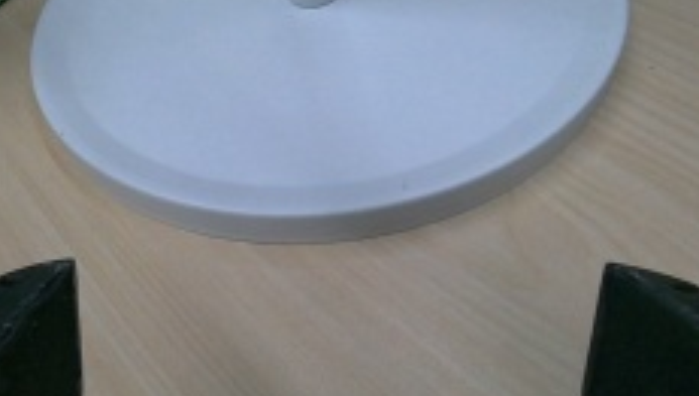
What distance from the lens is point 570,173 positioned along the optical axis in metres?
0.199

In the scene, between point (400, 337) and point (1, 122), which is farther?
point (1, 122)

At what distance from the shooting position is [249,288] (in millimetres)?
176

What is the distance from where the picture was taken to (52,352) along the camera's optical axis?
80 millimetres

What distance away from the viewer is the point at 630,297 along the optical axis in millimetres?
90

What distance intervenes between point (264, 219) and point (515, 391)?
77 mm

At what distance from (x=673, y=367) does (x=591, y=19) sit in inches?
6.55

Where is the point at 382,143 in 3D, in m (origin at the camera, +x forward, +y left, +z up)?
(0.195, -0.009, 0.016)

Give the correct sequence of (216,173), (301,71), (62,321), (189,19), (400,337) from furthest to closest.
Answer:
(189,19) > (301,71) > (216,173) > (400,337) > (62,321)

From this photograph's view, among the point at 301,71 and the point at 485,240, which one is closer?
the point at 485,240

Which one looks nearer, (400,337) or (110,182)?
(400,337)

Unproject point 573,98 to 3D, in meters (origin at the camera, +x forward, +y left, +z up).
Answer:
(0.203, -0.064, 0.029)

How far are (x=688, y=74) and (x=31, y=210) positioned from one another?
0.211 m

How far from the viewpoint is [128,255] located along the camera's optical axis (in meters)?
0.185

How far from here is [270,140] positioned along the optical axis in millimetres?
198

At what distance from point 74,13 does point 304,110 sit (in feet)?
0.351

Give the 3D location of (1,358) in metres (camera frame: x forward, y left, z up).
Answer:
(0.066, 0.038, -0.017)

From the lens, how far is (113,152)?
0.196 metres

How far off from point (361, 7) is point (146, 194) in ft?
0.342

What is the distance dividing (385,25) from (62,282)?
17.0cm

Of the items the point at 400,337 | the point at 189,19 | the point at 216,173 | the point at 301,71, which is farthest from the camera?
the point at 189,19

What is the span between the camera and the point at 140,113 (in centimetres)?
20.8

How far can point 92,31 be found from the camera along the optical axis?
0.237 metres
